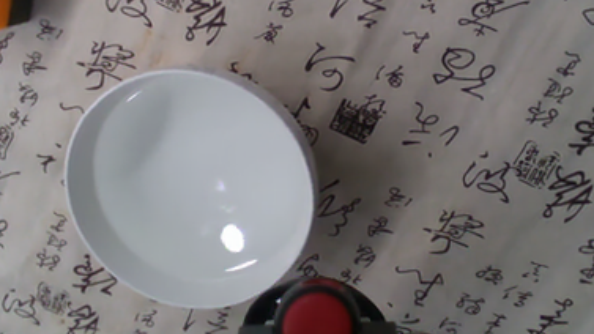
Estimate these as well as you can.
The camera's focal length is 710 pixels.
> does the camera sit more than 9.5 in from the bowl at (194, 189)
Yes.
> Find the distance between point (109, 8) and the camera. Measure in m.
0.556 m.
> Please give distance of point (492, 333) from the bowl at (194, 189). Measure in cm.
27.0 cm.
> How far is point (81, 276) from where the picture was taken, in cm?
64.8 cm.
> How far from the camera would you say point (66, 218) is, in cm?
63.0 cm.
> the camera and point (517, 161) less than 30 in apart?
Yes.
